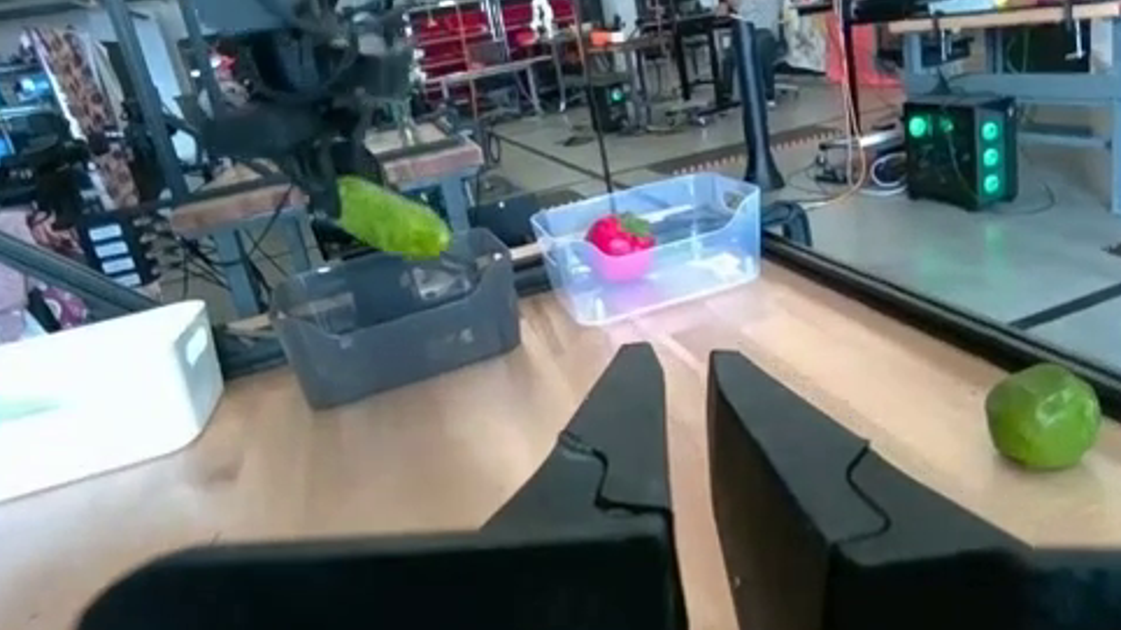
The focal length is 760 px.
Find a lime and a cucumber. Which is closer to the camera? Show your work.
Lime: pixel (1040, 398), depth ≈ 37.3 cm
Cucumber: pixel (389, 224), depth ≈ 58.0 cm
Compare the depths: 37.3 < 58.0
Closer to the camera: lime
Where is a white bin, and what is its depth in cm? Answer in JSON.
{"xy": [38, 424], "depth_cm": 53.8}
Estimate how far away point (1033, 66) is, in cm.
364.5
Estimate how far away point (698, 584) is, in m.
0.345
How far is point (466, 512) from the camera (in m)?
0.429
